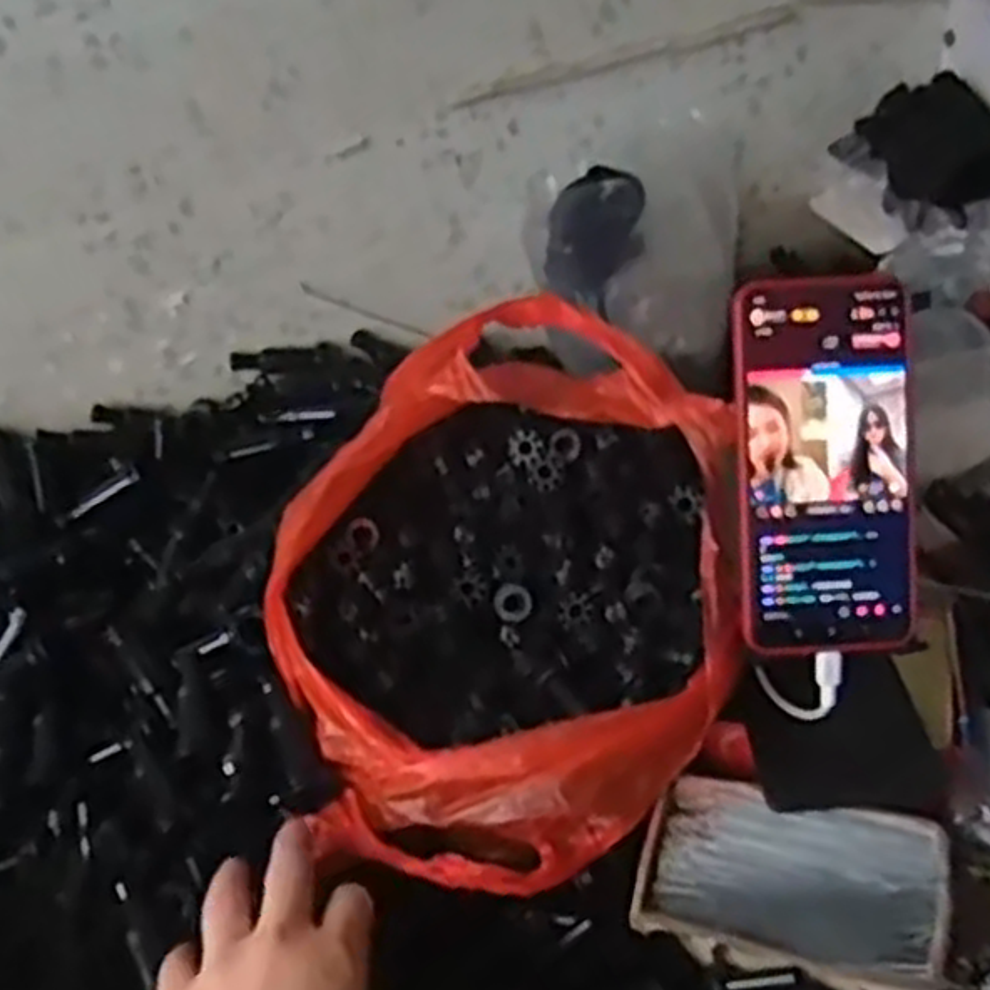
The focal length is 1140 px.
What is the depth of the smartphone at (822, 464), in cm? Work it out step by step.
Edge pixels: (817, 276), (832, 652)
Physical size across the view ≈ 16.5 cm
Size in the image = √((832 − 817)² + (652 − 276)²) = 376 px
Distance from the camera = focal length × physical size / size in the image = 1140 × 16.5 / 376 = 50.0 cm
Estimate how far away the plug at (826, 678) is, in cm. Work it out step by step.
Edge pixels: (825, 651), (825, 714)
Physical size across the view ≈ 2.9 cm
Size in the image = 714 − 651 = 63 px
Distance from the camera = focal length × physical size / size in the image = 1140 × 2.9 / 63 = 52.5 cm
